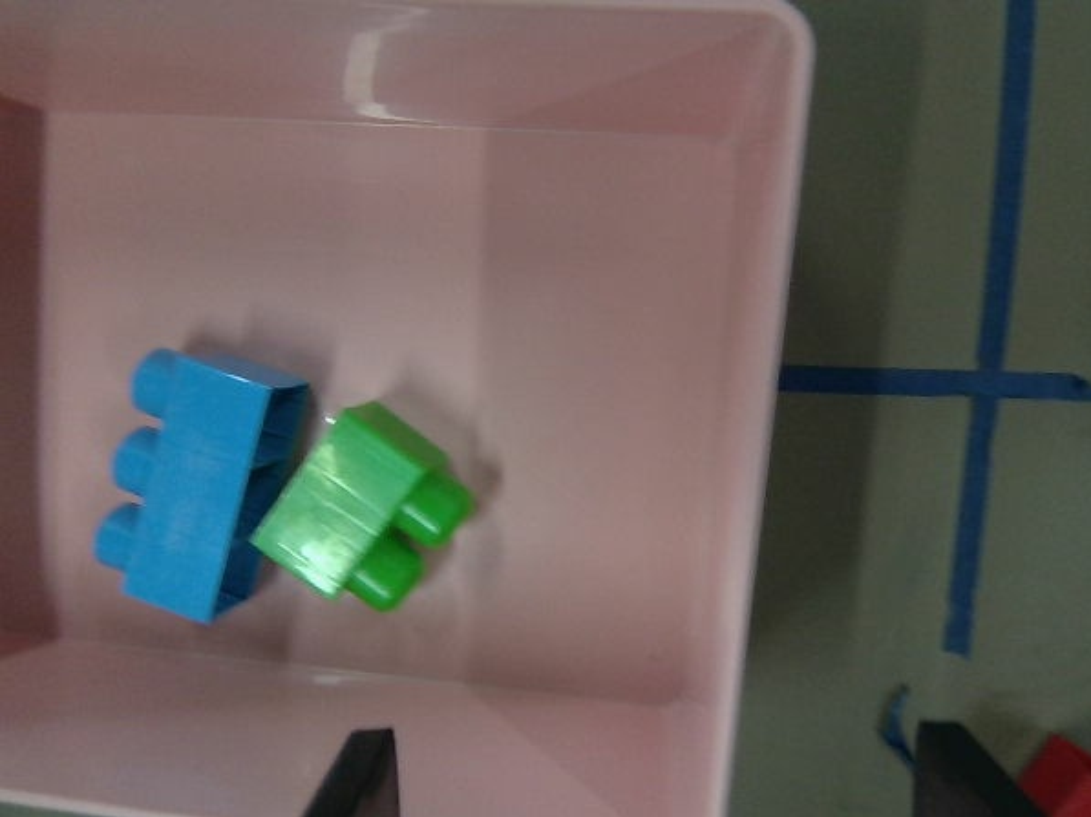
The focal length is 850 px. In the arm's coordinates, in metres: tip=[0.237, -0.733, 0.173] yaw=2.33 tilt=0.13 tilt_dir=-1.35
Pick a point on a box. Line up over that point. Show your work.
Box: at (501, 220)
Going straight down, the gripper lands at: (669, 566)
Error right in the image ≈ -0.061 m
Error up in the image ≈ 0.135 m
Image right, in the arm's axes = (cos(yaw), sin(yaw)) = (cos(2.33), sin(2.33)) = (-0.688, 0.725)
Image up, in the arm's axes = (-sin(yaw), cos(yaw)) = (-0.725, -0.688)
Move = error right * image right + error up * image up = -0.061 * (-0.688, 0.725) + 0.135 * (-0.725, -0.688) = (-0.056, -0.137) m
Target = tip + move = (0.237, -0.733) + (-0.056, -0.137) = (0.181, -0.870) m
Distance to move = sqrt((-0.056)^2 + (-0.137)^2) = 0.148 m
Lined up before the move (within 0.02 m)? 0.148 >= 0.02, so no
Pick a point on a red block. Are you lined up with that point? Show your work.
Red block: at (1069, 785)
Going straight down, the gripper lands at: (669, 566)
Error right in the image ≈ 0.141 m
Error up in the image ≈ -0.076 m
Image right, in the arm's axes = (cos(yaw), sin(yaw)) = (cos(2.33), sin(2.33)) = (-0.688, 0.725)
Image up, in the arm's axes = (-sin(yaw), cos(yaw)) = (-0.725, -0.688)
Move = error right * image right + error up * image up = 0.141 * (-0.688, 0.725) + (-0.076) * (-0.725, -0.688) = (-0.042, 0.155) m
Target = tip + move = (0.237, -0.733) + (-0.042, 0.155) = (0.195, -0.578) m
Distance to move = sqrt((-0.042)^2 + 0.155^2) = 0.161 m
Lined up (within 0.02 m)? 0.161 >= 0.02, so no
